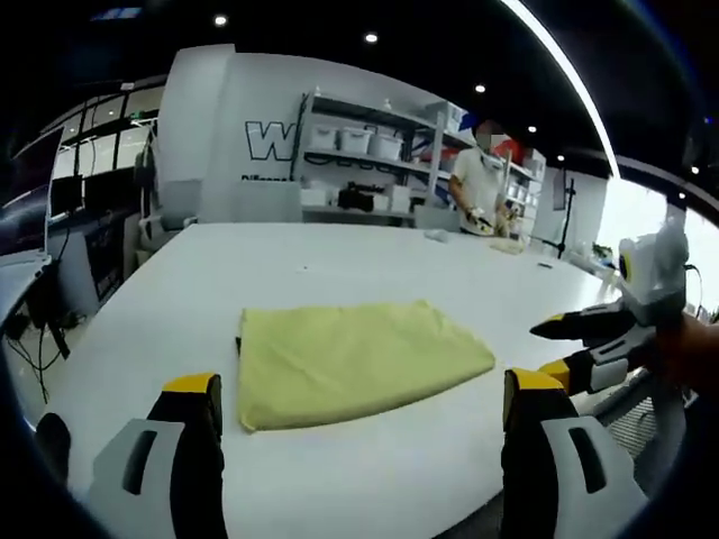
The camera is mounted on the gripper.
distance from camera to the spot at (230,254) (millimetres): 610
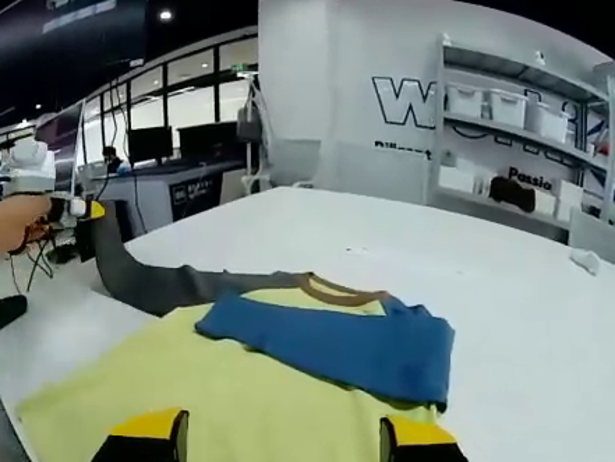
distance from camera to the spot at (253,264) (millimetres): 505
